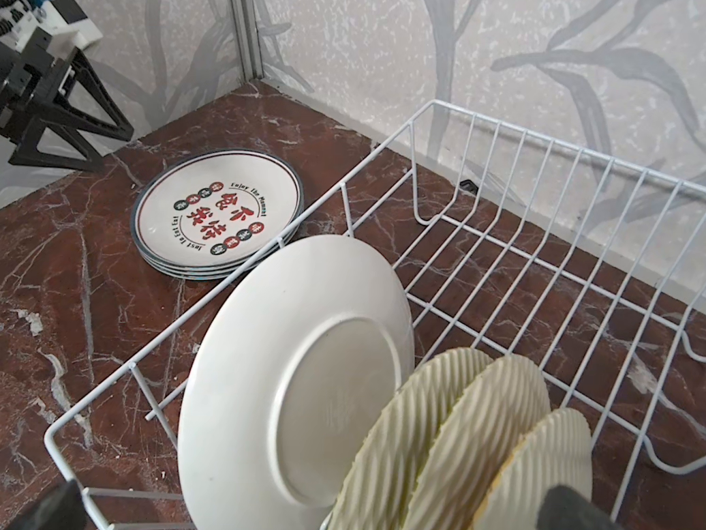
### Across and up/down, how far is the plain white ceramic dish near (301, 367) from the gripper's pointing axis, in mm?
To center the plain white ceramic dish near (301, 367) on the tool axis, the gripper moves 5 millimeters to the left and 90 millimeters down.

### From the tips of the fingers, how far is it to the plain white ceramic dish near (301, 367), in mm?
The Euclidean distance from the gripper fingertips to the plain white ceramic dish near (301, 367) is 169 millimeters.

